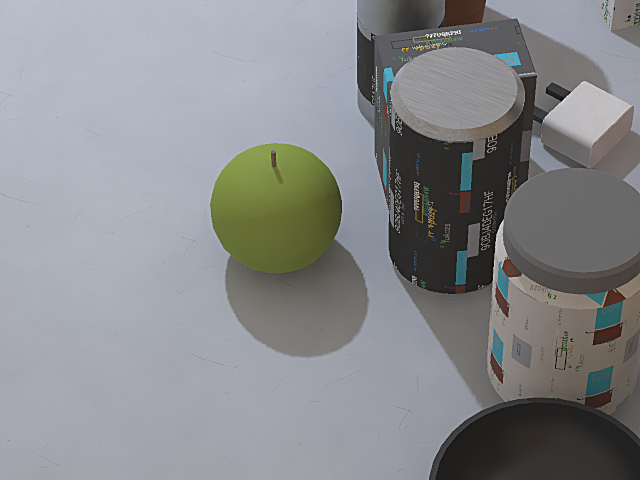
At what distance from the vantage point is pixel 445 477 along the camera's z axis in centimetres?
91.0

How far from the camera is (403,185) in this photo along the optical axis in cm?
96.8

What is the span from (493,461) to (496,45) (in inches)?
8.81

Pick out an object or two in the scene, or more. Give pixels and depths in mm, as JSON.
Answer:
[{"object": "charger", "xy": [584, 122], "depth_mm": 1070}]

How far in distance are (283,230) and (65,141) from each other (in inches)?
6.96

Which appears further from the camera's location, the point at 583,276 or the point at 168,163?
the point at 168,163

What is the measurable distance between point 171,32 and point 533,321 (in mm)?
357

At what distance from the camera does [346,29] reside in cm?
115.6

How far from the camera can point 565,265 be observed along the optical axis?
875 millimetres

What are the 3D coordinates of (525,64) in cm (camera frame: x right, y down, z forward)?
(10.6, -9.1, 100.1)

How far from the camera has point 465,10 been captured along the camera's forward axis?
3.701ft

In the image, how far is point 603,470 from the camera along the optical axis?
924 millimetres

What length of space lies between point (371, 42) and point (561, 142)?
12.0 cm

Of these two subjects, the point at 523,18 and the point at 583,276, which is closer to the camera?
the point at 583,276

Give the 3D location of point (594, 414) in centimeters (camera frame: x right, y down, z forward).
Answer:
(13.1, 8.3, 92.2)

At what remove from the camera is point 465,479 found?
0.921m

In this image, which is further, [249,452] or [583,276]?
[249,452]

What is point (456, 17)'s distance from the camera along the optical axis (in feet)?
3.708
